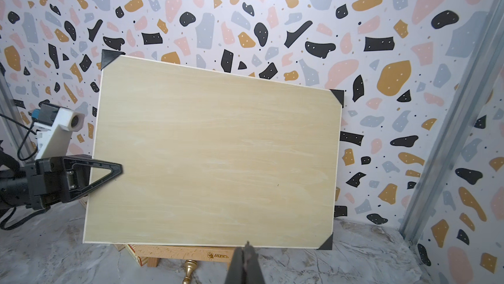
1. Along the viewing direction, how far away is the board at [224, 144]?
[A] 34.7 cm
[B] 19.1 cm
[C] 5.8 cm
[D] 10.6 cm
A
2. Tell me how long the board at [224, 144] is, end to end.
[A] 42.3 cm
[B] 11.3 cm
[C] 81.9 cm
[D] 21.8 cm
A
